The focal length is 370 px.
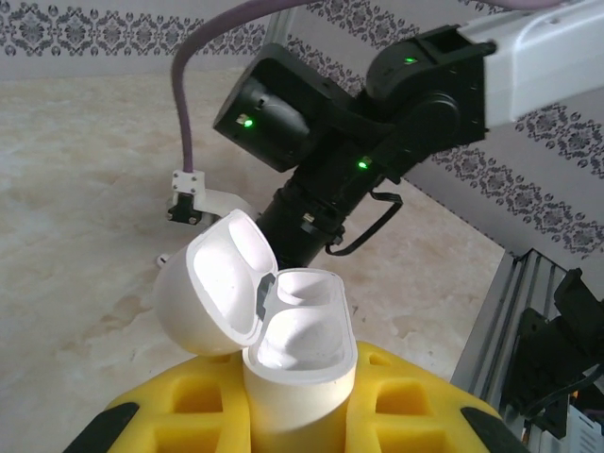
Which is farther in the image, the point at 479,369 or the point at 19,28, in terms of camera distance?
the point at 19,28

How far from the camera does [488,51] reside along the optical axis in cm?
20.9

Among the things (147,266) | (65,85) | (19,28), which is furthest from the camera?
(65,85)

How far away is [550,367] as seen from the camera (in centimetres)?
44.3

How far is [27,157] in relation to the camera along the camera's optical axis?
1.418 feet

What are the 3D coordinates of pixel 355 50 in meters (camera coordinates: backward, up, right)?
(-0.798, 0.387, 0.129)

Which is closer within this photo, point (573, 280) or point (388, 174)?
point (388, 174)

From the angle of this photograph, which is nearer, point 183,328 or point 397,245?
point 183,328

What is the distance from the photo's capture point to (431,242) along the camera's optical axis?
611 millimetres

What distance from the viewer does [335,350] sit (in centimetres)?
7.0

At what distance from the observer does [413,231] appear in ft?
2.024

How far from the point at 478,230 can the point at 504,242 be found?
52mm

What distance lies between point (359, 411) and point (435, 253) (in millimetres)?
570

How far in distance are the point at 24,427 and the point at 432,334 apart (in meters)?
0.408

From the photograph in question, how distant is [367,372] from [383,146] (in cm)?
18.5

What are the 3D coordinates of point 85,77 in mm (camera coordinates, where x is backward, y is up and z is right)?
(-606, 250, -347)

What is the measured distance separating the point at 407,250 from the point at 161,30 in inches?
22.81

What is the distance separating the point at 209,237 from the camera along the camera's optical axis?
0.076 meters

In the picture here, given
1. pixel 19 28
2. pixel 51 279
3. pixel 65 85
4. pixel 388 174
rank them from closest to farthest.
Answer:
pixel 388 174, pixel 51 279, pixel 19 28, pixel 65 85

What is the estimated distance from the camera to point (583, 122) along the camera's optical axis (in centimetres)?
61.0

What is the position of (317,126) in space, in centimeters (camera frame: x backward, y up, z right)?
(-24.9, 6.9, 1.5)

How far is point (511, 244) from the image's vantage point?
0.741 meters

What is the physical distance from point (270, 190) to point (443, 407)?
509mm
